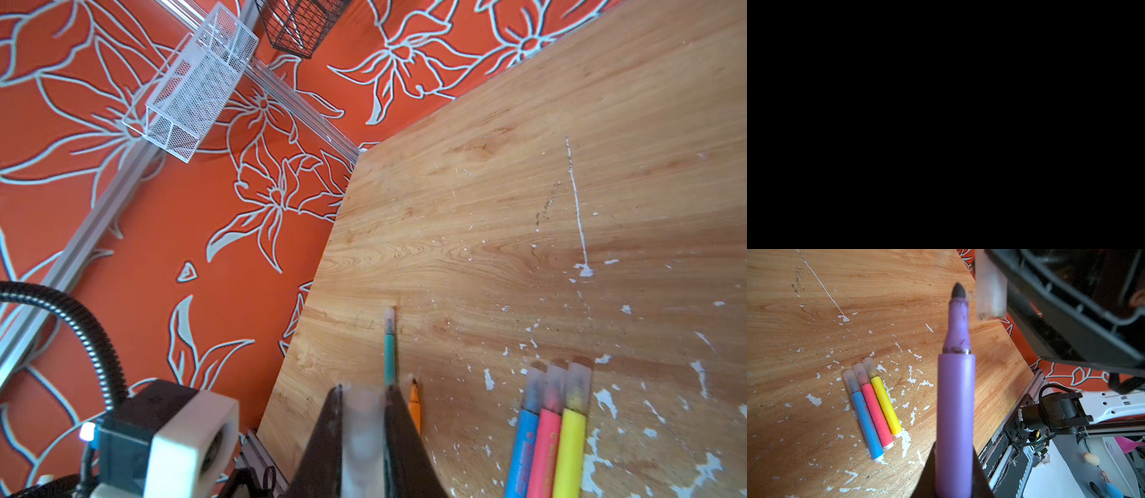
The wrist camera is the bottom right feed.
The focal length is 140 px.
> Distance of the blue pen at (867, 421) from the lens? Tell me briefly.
0.202 m from the camera.
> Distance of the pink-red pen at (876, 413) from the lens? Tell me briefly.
0.213 m from the camera.
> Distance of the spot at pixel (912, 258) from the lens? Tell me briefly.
0.431 m from the camera.
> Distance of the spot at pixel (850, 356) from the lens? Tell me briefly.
0.234 m from the camera.
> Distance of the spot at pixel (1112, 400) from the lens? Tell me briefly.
0.280 m from the camera.
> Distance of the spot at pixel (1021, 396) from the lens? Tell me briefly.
0.467 m from the camera.
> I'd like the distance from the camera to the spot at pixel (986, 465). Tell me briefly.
About 0.298 m from the camera.
